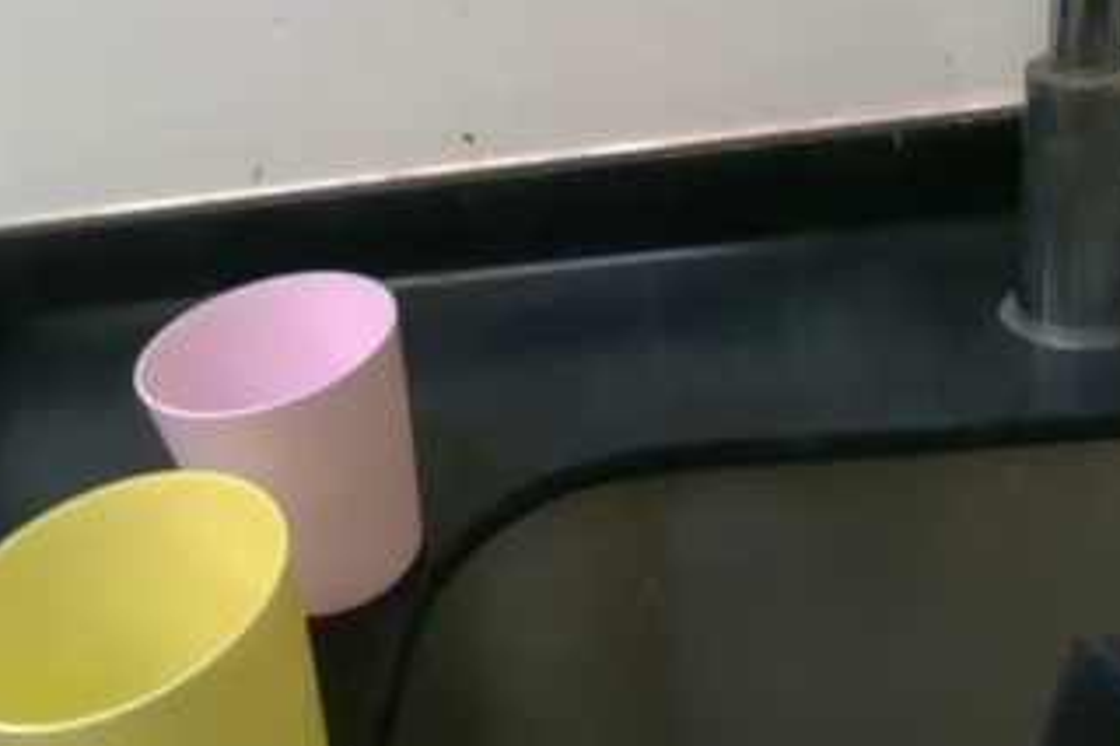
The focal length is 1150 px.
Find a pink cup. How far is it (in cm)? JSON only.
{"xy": [236, 380], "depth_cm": 35.8}
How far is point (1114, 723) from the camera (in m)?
0.088
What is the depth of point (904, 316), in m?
0.427
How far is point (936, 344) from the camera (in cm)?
40.8
